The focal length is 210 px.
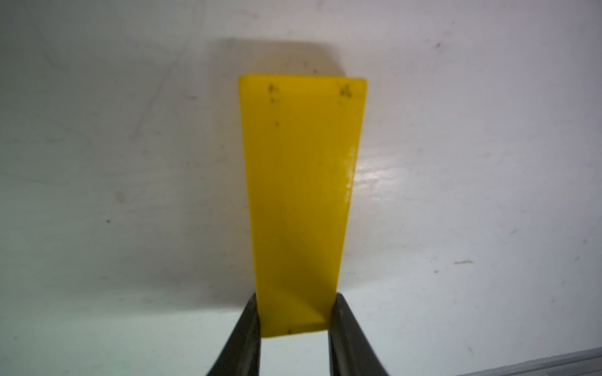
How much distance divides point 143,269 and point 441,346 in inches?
6.84

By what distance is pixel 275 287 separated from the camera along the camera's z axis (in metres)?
0.079

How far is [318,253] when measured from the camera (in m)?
0.075

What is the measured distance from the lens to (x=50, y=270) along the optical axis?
0.075 metres

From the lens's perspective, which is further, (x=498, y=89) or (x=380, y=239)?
(x=380, y=239)

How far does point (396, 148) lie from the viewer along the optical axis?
2.78 inches

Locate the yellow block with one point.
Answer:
(300, 195)

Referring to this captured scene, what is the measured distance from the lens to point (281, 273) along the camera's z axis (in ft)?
0.251

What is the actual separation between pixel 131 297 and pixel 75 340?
0.120ft

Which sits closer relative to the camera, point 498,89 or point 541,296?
point 498,89

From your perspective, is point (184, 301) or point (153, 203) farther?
point (184, 301)

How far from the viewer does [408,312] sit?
114 mm

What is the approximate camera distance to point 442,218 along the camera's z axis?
3.41 inches

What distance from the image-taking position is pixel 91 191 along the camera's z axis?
64 mm

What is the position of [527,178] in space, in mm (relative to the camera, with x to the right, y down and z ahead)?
(91, -3, 83)

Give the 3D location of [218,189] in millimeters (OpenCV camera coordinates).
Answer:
(-26, 1, 69)

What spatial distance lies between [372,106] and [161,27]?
0.190 ft

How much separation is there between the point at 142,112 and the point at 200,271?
0.058m
